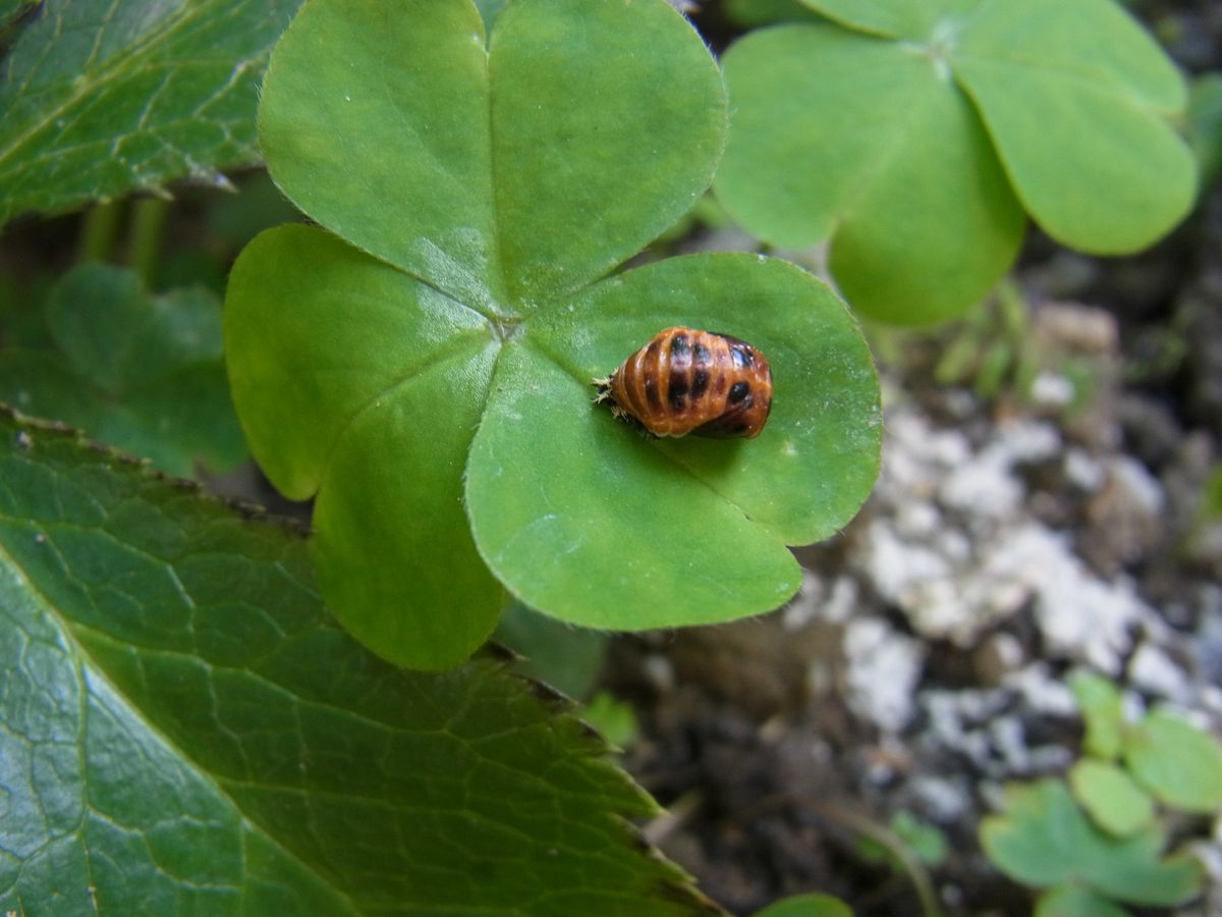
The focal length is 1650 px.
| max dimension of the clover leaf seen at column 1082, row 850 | 1.1 centimetres |
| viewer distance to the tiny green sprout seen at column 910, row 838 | 8.0 centimetres |
